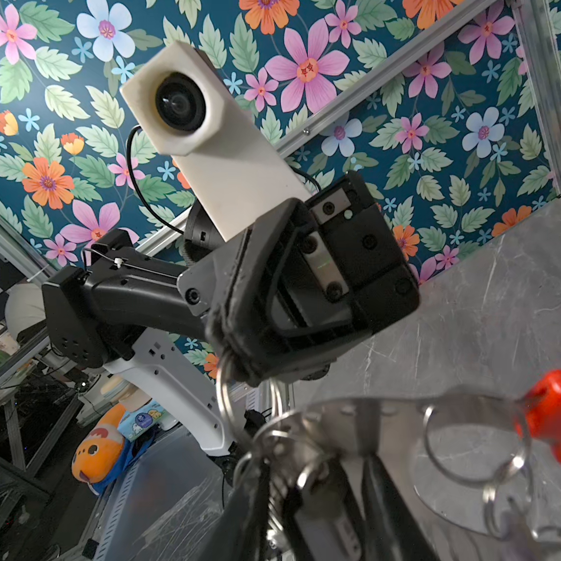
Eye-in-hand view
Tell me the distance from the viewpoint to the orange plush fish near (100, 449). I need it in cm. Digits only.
79.8
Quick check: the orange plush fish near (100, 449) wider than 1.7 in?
Yes.
